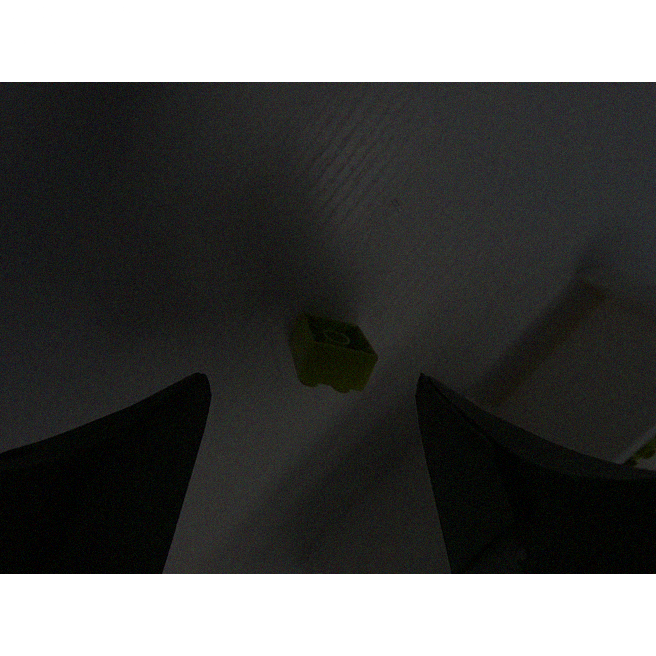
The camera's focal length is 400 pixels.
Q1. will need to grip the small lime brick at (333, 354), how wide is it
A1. Around 41 millimetres

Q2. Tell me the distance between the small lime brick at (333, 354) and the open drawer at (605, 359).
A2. Around 140 millimetres

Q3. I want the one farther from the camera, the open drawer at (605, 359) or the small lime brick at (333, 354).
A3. The open drawer

